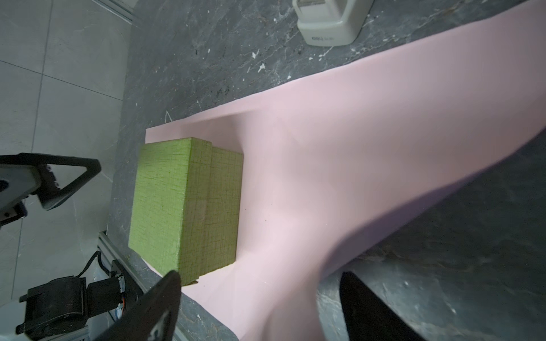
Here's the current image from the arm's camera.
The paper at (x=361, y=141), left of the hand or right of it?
right
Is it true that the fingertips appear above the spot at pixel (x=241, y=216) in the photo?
No.
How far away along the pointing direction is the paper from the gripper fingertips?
Still 8.5 centimetres.
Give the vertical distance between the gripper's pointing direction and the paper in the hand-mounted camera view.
Offset is 3.8 centimetres up.
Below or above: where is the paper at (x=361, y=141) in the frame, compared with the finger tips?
The paper at (x=361, y=141) appears above the finger tips in the frame.
